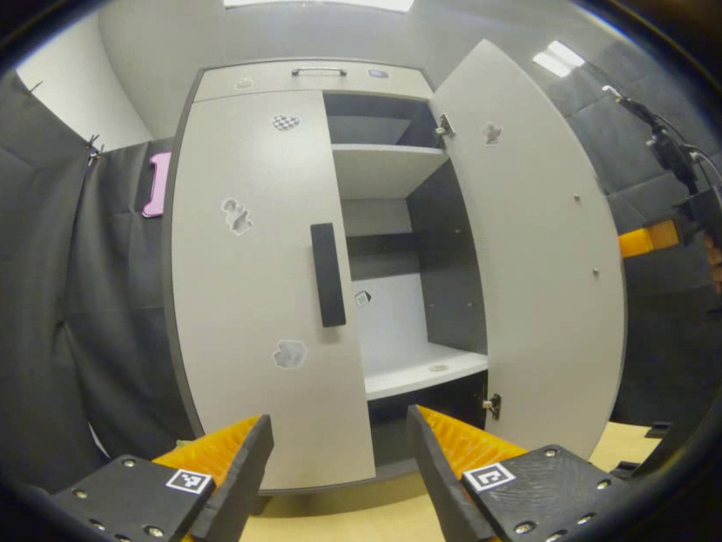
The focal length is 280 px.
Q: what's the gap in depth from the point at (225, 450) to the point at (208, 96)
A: roughly 0.272 metres
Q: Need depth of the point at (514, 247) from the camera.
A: roughly 0.382 metres
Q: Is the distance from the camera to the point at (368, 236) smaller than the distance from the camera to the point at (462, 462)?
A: no
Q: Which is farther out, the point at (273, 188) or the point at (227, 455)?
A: the point at (273, 188)
